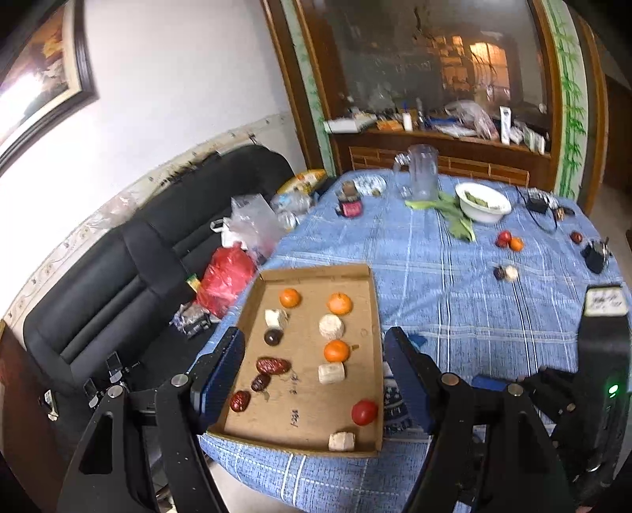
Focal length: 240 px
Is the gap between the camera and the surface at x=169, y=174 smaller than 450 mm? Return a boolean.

False

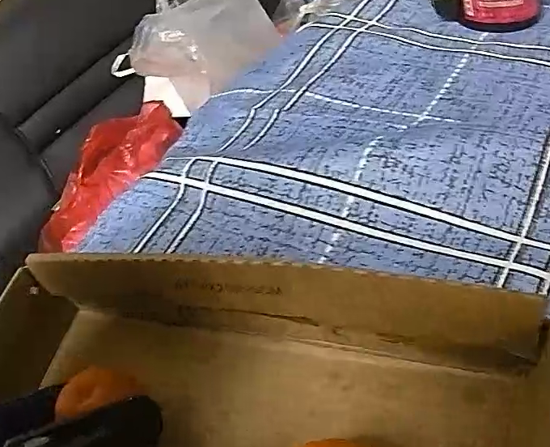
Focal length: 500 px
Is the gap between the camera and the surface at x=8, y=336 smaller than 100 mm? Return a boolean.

False

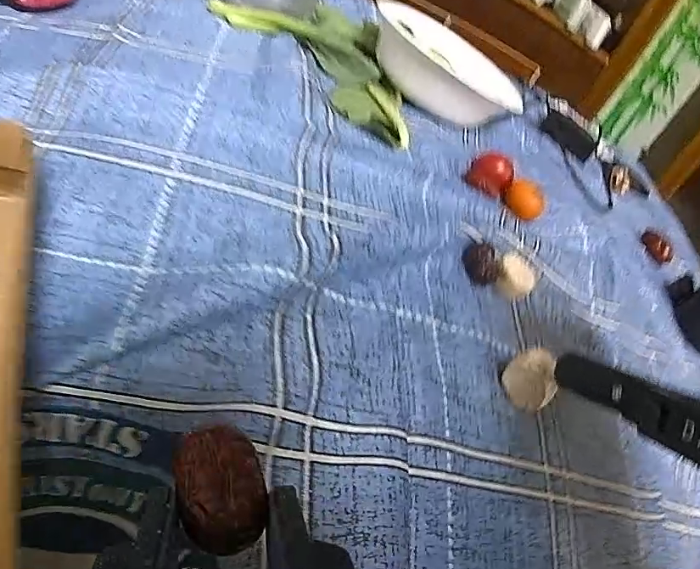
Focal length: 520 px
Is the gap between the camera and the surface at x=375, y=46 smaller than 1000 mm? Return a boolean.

True

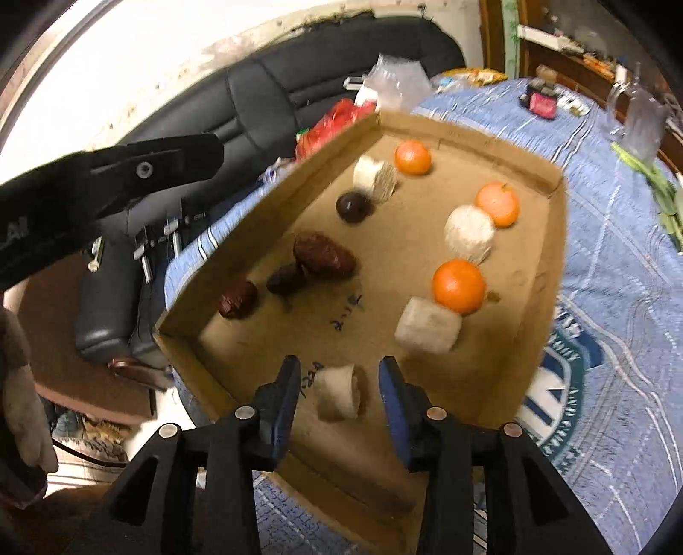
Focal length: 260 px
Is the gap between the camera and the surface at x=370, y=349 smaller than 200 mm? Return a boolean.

True

